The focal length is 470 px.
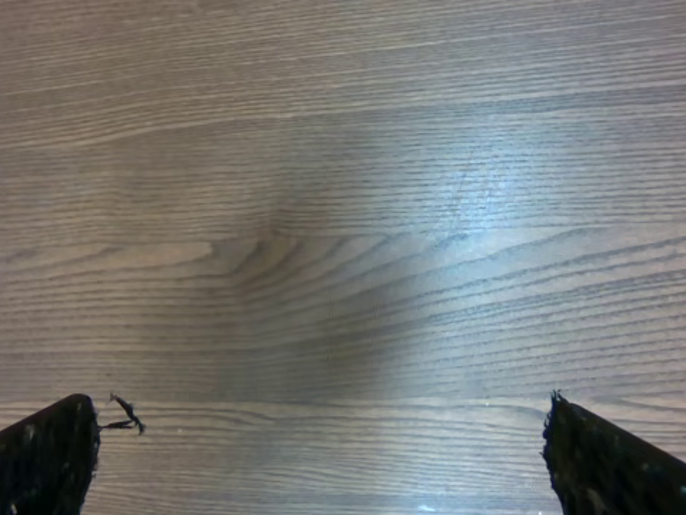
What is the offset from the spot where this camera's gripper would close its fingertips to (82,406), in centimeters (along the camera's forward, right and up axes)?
(-0.7, -4.7, 0.5)

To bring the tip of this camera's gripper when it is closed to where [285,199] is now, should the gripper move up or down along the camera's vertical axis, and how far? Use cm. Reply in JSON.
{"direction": "up", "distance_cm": 7.7}

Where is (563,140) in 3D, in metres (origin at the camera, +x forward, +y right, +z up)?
(0.325, 0.152, 0.081)

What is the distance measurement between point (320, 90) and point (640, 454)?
31.2cm

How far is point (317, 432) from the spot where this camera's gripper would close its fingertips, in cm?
27.1

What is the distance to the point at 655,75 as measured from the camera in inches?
12.54

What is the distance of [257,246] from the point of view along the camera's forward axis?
345 millimetres

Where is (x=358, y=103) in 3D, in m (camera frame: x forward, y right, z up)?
(0.335, 0.010, 0.111)

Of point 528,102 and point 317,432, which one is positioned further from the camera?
point 317,432

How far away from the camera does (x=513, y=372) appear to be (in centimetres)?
33.4

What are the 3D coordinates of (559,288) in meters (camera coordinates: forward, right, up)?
(0.329, 0.151, -0.021)

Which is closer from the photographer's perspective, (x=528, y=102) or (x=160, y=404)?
(x=528, y=102)

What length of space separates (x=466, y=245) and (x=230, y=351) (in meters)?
0.191

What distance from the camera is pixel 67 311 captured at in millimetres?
360

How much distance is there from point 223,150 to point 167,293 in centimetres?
11.7

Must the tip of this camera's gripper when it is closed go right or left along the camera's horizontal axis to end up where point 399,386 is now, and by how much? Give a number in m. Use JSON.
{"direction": "right", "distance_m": 0.045}

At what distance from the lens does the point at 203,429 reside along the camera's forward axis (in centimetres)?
35.5

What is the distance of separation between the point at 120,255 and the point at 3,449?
314 millimetres

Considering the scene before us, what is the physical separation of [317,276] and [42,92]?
0.262 m

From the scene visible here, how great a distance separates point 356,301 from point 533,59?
0.209 m

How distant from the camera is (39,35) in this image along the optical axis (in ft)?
1.158

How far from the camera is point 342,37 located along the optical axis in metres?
0.334

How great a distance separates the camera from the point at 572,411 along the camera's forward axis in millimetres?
89

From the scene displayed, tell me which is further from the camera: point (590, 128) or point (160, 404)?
point (160, 404)

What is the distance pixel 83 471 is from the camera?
0.290 feet
